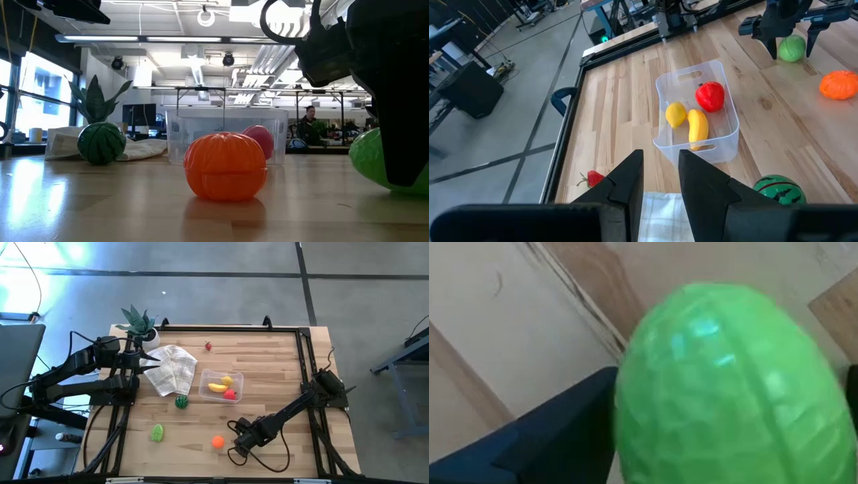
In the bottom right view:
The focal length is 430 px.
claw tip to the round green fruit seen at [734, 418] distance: 1.2 in
